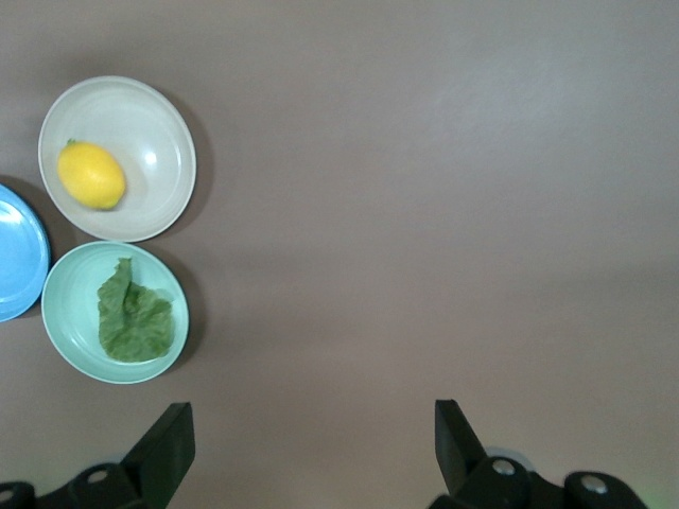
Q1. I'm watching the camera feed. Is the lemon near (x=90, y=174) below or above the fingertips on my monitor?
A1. Above

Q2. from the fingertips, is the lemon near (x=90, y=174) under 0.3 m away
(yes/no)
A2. No

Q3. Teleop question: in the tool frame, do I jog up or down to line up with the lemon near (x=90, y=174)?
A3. Up

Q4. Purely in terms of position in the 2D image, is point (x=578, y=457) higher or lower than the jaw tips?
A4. Lower

